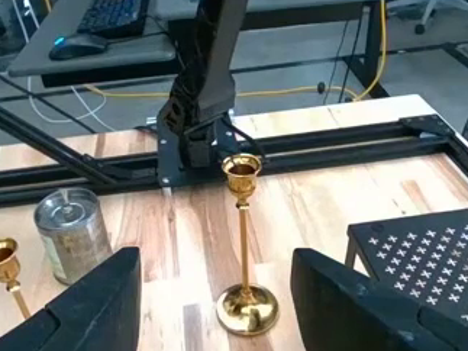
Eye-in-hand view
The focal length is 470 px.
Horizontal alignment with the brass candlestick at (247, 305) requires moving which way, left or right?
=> right
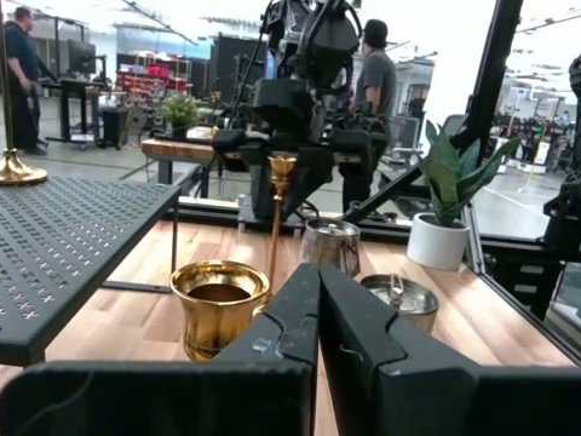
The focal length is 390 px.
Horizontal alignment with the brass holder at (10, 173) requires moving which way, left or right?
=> left
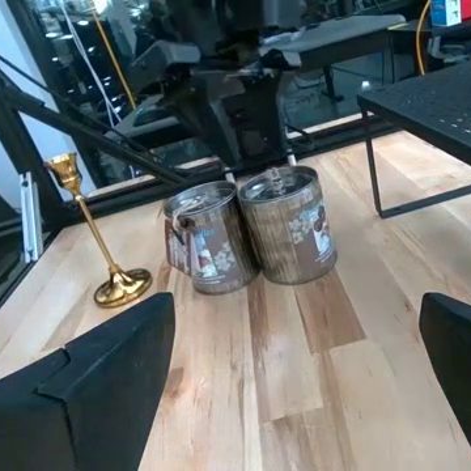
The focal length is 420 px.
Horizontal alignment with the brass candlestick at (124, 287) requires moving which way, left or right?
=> left
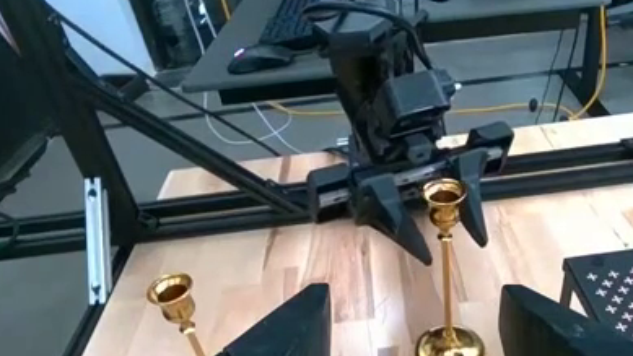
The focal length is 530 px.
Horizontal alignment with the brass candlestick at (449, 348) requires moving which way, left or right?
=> right
